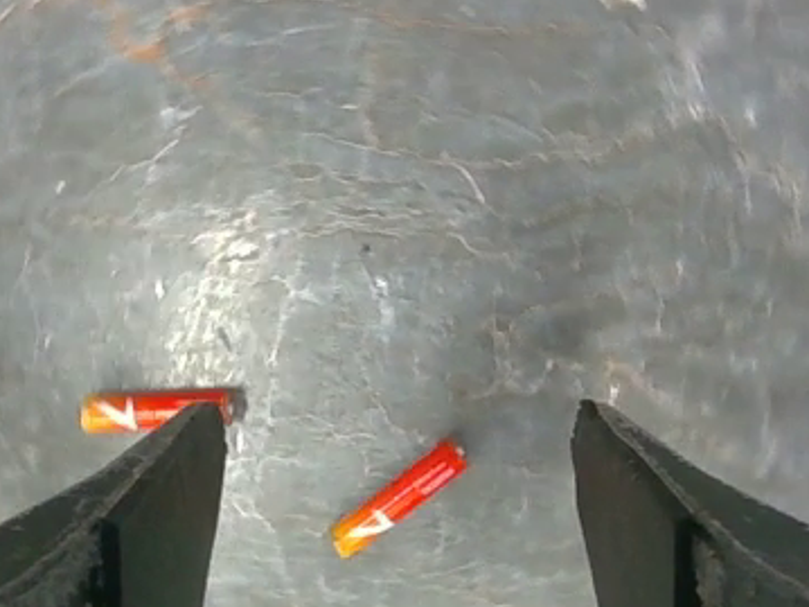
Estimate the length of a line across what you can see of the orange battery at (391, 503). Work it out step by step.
Real size ≈ 4.5 cm
Opposite edges: (337, 547), (460, 449)
Size in the image = √((460 - 337)² + (547 - 449)²) = 157 px
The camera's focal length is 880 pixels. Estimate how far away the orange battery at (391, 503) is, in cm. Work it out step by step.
Distance from the camera = focal length · real size / size in the image = 880 · 4.5 / 157 = 25.2 cm
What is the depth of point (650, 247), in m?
0.240
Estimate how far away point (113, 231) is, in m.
0.254
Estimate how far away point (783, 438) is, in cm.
23.9
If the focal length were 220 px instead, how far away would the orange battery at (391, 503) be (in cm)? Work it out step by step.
Distance from the camera = focal length · real size / size in the image = 220 · 4.5 / 157 = 6.3 cm
